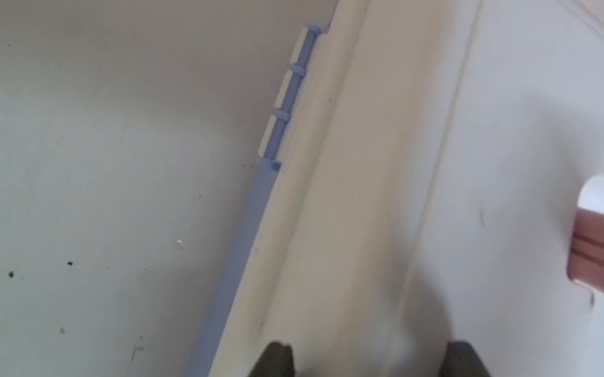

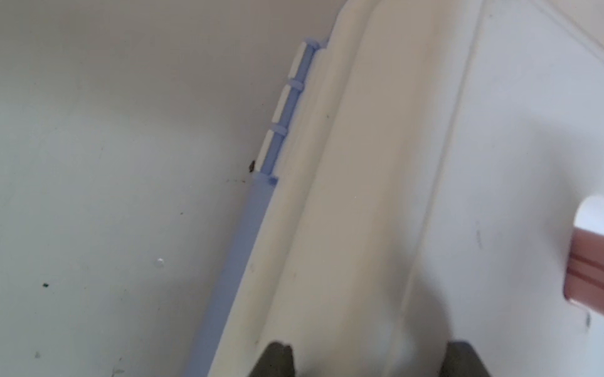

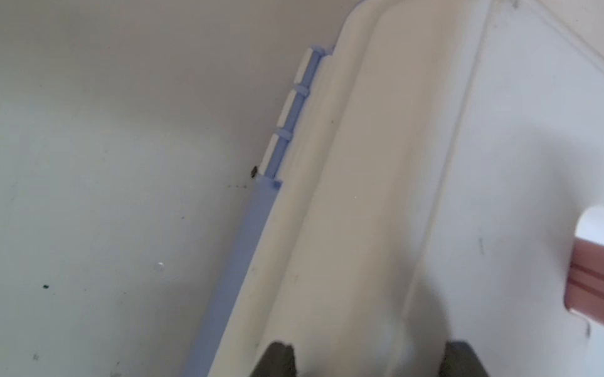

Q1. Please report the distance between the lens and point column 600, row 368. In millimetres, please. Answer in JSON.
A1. {"estimate_mm": 114}

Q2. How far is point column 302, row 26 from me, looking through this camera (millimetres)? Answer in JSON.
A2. {"estimate_mm": 214}

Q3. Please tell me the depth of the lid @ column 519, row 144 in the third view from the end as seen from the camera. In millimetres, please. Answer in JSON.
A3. {"estimate_mm": 91}

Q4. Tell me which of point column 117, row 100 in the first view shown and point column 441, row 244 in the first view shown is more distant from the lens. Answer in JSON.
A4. {"estimate": "point column 117, row 100 in the first view shown"}

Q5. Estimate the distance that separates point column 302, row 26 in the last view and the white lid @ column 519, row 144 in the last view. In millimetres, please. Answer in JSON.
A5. {"estimate_mm": 147}

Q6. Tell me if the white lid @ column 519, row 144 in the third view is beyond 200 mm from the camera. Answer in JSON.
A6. {"estimate": false}

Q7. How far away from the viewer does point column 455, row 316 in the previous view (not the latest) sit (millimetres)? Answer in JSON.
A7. {"estimate_mm": 91}

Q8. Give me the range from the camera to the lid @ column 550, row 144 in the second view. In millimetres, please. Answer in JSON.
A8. {"estimate_mm": 100}

